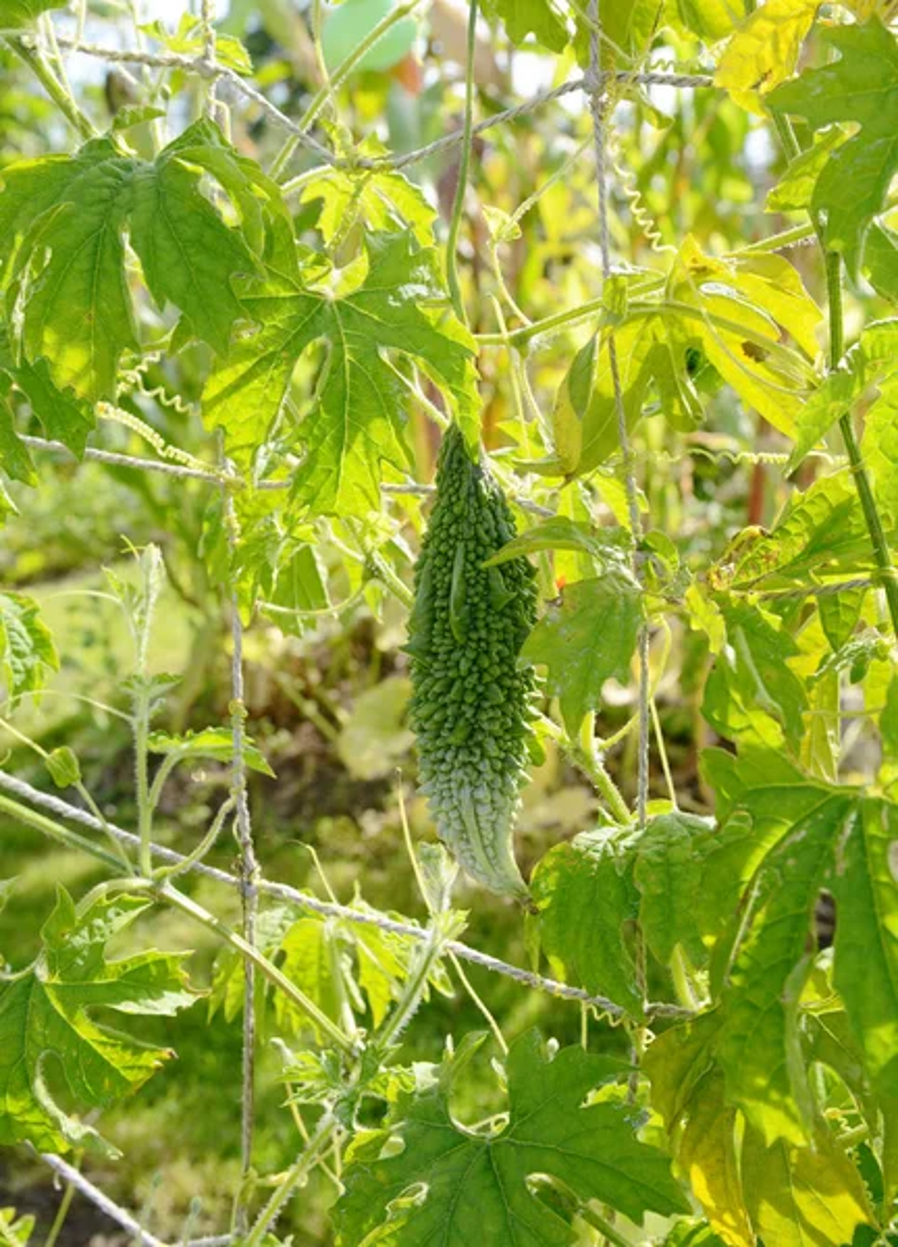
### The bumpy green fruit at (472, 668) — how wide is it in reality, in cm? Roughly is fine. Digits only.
5

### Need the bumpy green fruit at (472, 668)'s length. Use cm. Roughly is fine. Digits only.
19

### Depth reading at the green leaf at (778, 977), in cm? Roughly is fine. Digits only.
83

